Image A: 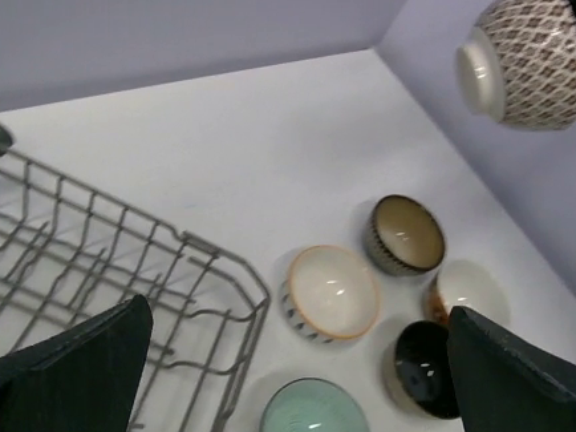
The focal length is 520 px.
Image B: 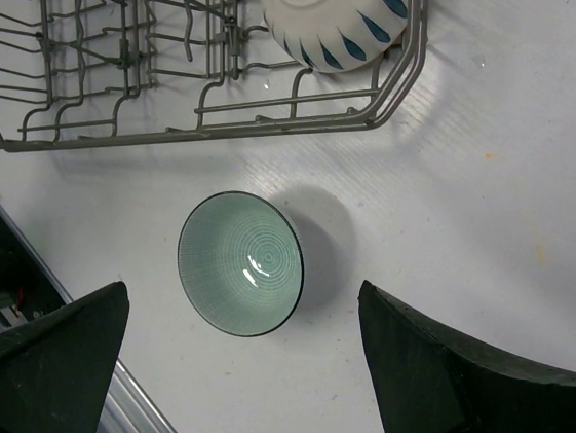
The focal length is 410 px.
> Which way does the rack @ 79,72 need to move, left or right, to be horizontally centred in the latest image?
Right.
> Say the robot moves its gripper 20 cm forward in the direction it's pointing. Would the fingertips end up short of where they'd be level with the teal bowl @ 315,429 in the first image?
No.
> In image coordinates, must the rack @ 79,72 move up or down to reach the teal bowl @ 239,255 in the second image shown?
Down.
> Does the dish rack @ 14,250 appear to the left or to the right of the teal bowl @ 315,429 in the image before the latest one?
Left.
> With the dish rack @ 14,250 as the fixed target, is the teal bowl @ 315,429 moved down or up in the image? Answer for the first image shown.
Up.
